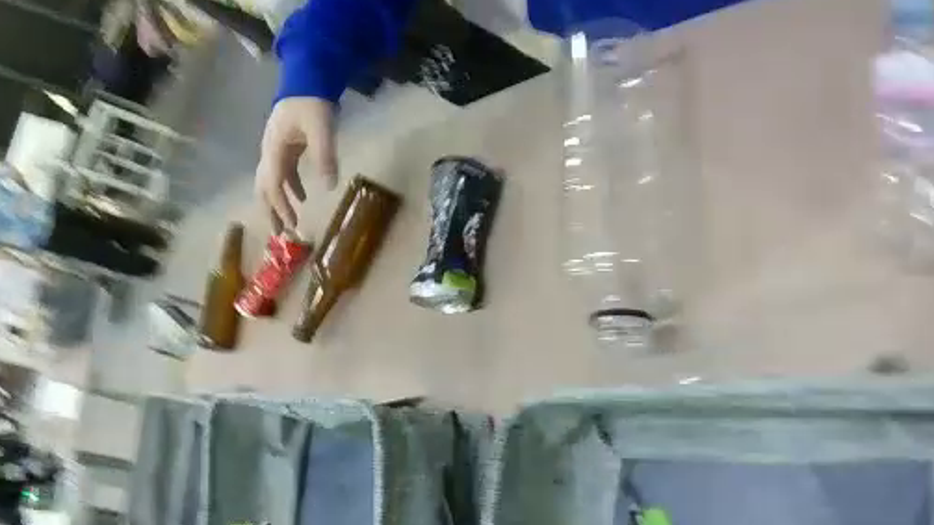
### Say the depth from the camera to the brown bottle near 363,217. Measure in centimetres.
67 cm

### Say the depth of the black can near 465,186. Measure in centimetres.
55 cm

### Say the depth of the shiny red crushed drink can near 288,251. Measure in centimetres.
80 cm

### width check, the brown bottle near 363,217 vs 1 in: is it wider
yes

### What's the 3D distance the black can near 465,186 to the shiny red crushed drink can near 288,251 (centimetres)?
32 cm

